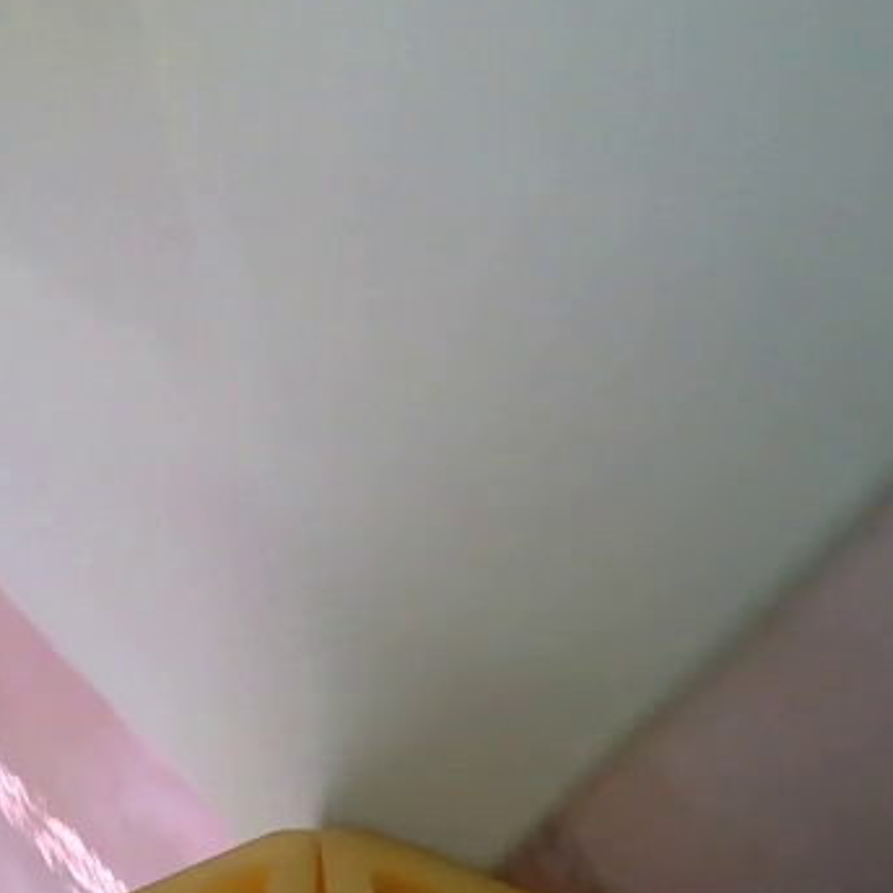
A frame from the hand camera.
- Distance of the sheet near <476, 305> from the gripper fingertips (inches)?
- 2.2 inches from the fingertips.
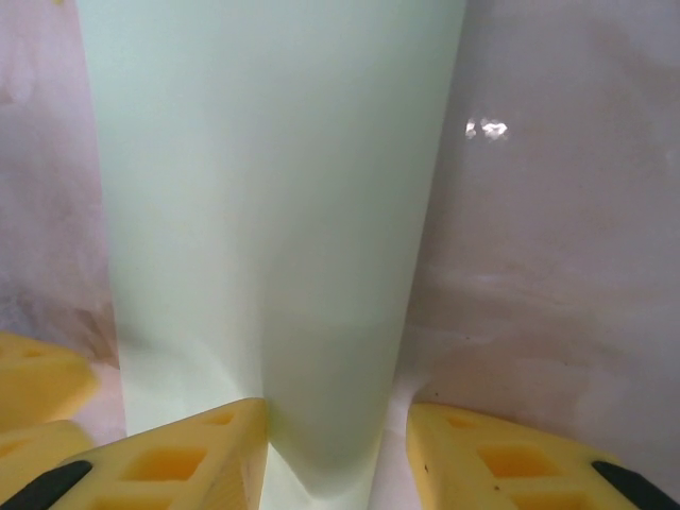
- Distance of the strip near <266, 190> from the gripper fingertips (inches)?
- 2.1 inches from the fingertips.
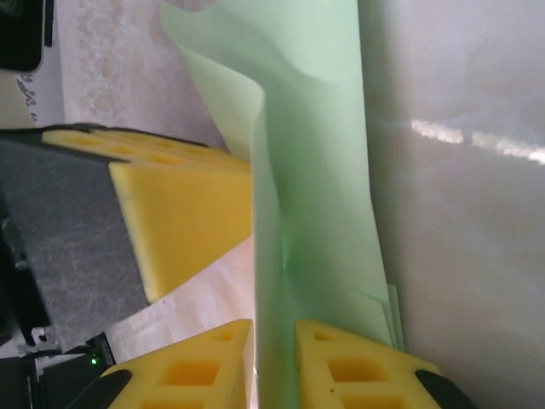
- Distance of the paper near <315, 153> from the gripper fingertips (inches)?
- 2.0 inches from the fingertips.
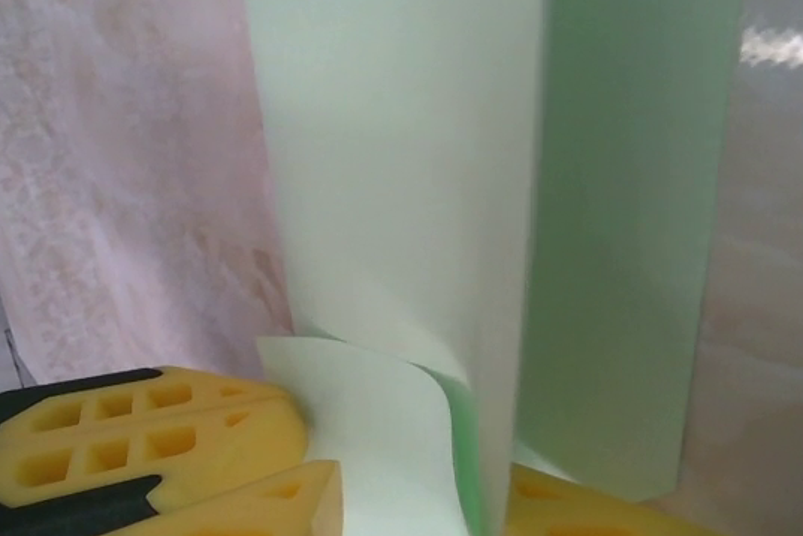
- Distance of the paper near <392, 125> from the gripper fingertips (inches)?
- 2.3 inches from the fingertips.
